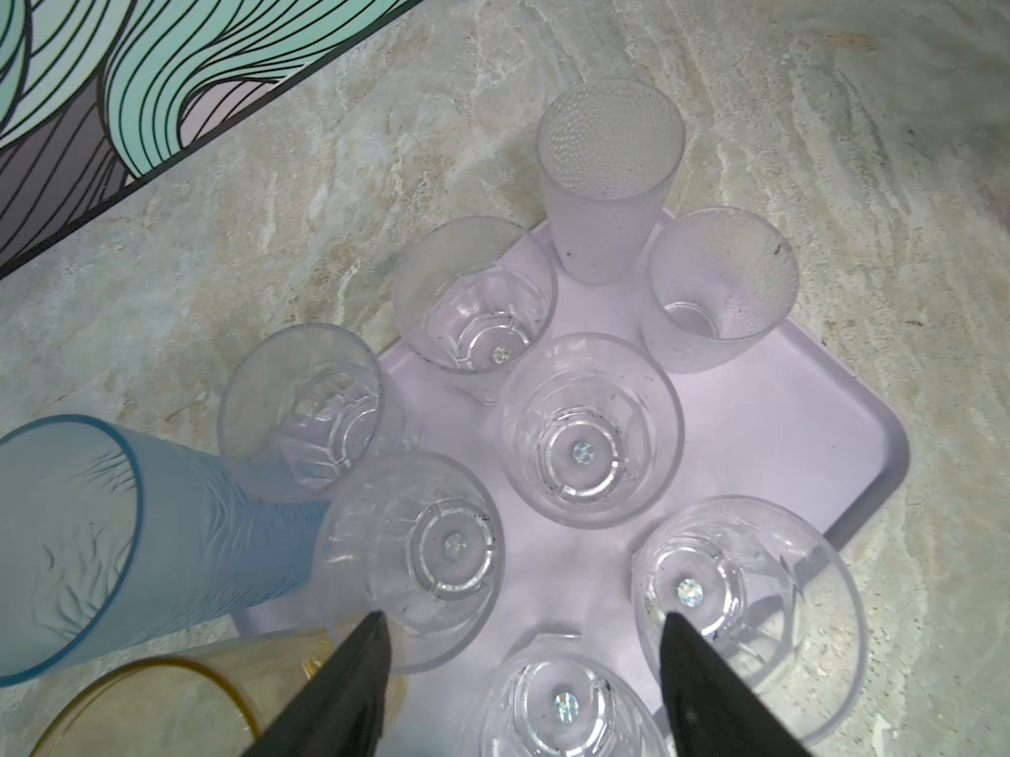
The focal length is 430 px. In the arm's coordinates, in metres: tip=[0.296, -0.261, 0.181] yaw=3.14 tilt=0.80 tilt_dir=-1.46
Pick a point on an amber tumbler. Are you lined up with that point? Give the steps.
Amber tumbler: pixel (143, 708)
Where the gripper would land if lowered vertically: (553, 578)
Offset right in the picture ≈ -0.122 m
Offset up in the picture ≈ -0.026 m
Picture right, in the arm's axes = (cos(yaw), sin(yaw)) = (cos(3.14), sin(3.14)) = (-1.000, 0.002)
Picture up, in the arm's axes = (-sin(yaw), cos(yaw)) = (-0.002, -1.000)
Move = offset right * picture right + offset up * picture up = -0.122 * (-1.000, 0.002) + (-0.026) * (-0.002, -1.000) = (0.122, 0.026) m
New position = tip + move = (0.296, -0.261) + (0.122, 0.026) = (0.418, -0.235) m
Distance to move = sqrt(0.122^2 + 0.026^2) = 0.125 m
Lined up (within 0.02 m)? 0.125 >= 0.02, so no
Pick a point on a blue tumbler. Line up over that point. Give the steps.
Blue tumbler: pixel (58, 551)
Where the gripper would land if lowered vertically: (553, 578)
Offset right in the picture ≈ -0.206 m
Offset up in the picture ≈ 0.017 m
Picture right, in the arm's axes = (cos(yaw), sin(yaw)) = (cos(3.14), sin(3.14)) = (-1.000, 0.002)
Picture up, in the arm's axes = (-sin(yaw), cos(yaw)) = (-0.002, -1.000)
Move = offset right * picture right + offset up * picture up = -0.206 * (-1.000, 0.002) + 0.017 * (-0.002, -1.000) = (0.206, -0.017) m
New position = tip + move = (0.296, -0.261) + (0.206, -0.017) = (0.502, -0.278) m
Distance to move = sqrt(0.206^2 + (-0.017)^2) = 0.207 m
Lined up already (within 0.02 m)? 0.207 >= 0.02, so no
